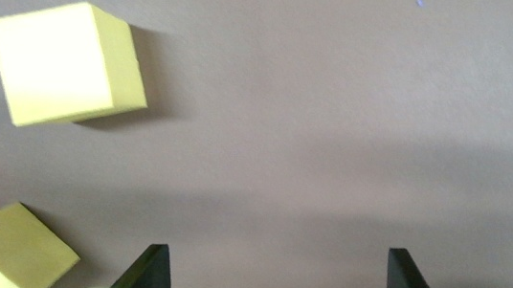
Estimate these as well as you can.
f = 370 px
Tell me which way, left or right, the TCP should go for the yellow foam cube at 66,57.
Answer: For the yellow foam cube at 66,57, it's left.
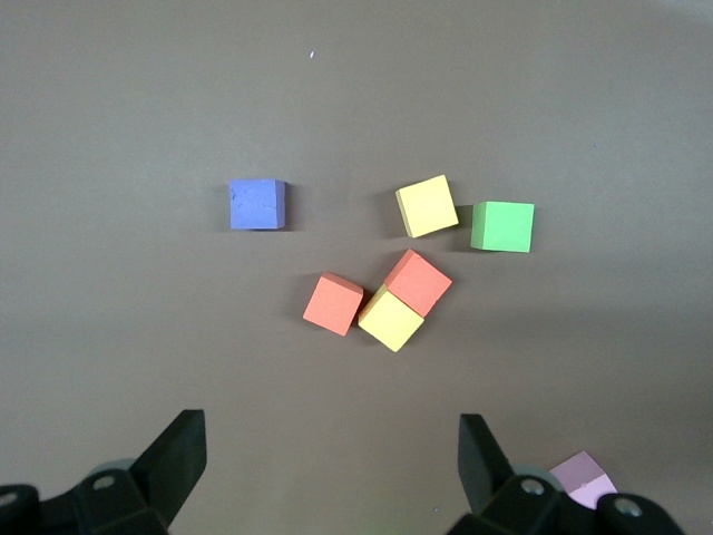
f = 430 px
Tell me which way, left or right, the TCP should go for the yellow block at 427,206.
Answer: For the yellow block at 427,206, it's right.
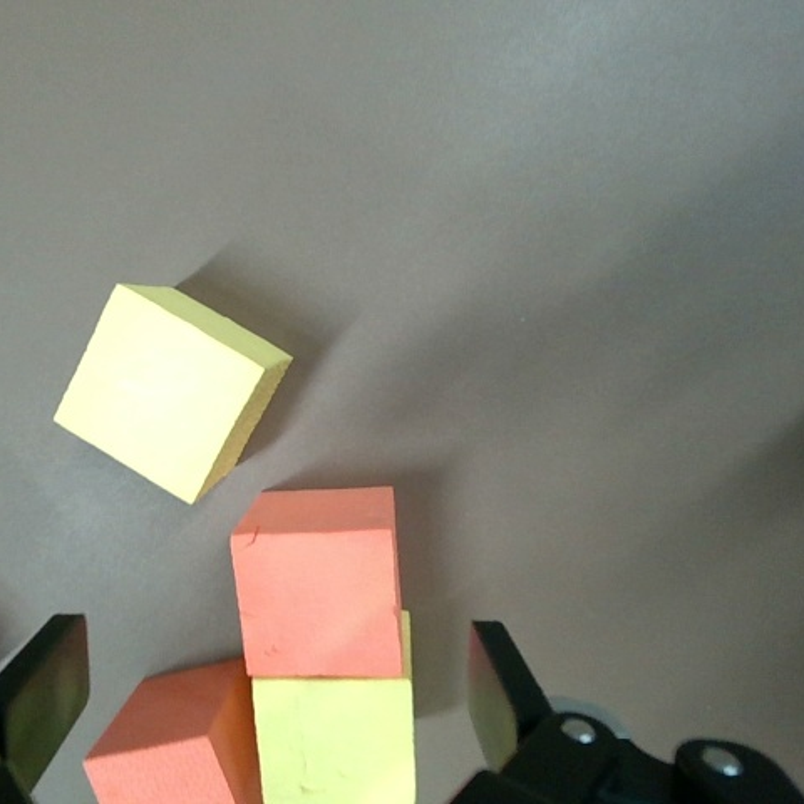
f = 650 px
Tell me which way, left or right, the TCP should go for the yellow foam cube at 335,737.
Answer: For the yellow foam cube at 335,737, it's right.
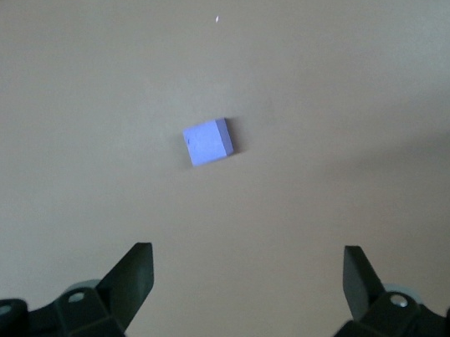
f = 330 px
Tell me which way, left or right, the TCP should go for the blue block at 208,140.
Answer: For the blue block at 208,140, it's left.
